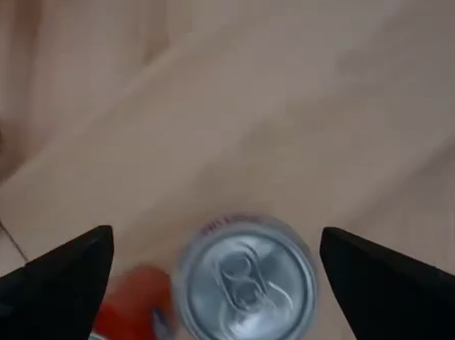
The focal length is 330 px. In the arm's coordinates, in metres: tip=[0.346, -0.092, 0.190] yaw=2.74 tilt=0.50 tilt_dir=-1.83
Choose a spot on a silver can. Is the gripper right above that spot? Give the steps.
Silver can: pixel (247, 298)
Spot straight below the gripper: (219, 242)
Gap right in the image ~ 0.010 m
Gap up in the image ~ -0.022 m
Image right, in the arm's axes = (cos(yaw), sin(yaw)) = (cos(2.74), sin(2.74)) = (-0.920, 0.391)
Image up, in the arm's axes = (-sin(yaw), cos(yaw)) = (-0.391, -0.920)
Move = gap right * image right + gap up * image up = 0.010 * (-0.920, 0.391) + (-0.022) * (-0.391, -0.920) = (-0.001, 0.024) m
Target = tip + move = (0.346, -0.092) + (-0.001, 0.024) = (0.345, -0.068) m
Distance to move = sqrt((-0.001)**2 + 0.024**2) = 0.024 m
Lined up (within 0.02 m)? 0.024 >= 0.02, so no
